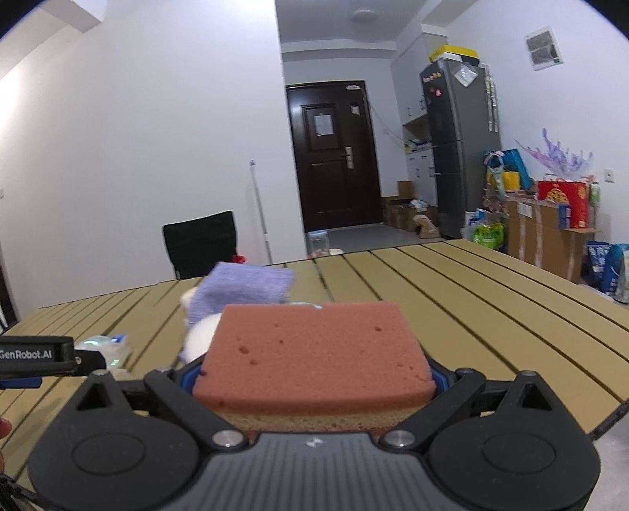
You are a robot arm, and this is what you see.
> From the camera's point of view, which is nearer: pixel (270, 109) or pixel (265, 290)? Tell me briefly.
Looks like pixel (265, 290).
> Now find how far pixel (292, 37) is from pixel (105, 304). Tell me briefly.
approx 4.13 metres
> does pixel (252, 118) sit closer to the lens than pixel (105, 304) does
No.
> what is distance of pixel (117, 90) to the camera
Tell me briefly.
About 1.31 metres.
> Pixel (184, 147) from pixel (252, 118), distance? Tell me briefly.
Approximately 0.45 metres.
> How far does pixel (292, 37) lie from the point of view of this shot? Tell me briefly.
Around 2.88 metres.
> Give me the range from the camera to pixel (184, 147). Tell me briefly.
Looks like 1.53 metres.
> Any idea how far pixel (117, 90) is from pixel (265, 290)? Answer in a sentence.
I'd say 2.14 metres.
